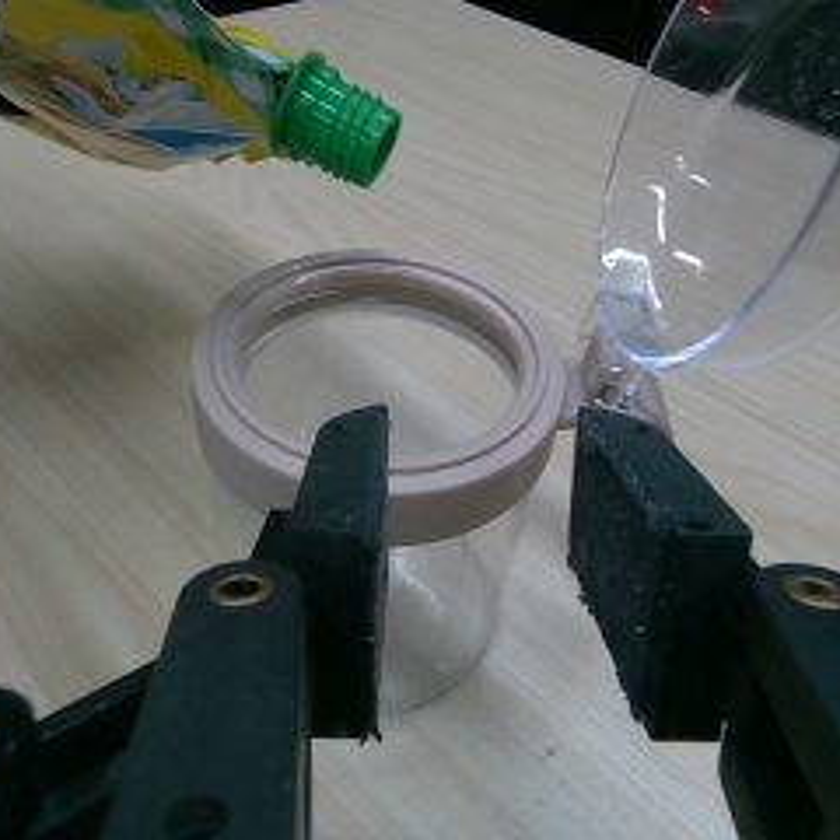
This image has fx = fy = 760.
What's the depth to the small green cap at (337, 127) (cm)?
~14.4 cm
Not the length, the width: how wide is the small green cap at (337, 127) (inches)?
~0.6 in
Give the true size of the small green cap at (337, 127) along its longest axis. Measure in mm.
~23 mm
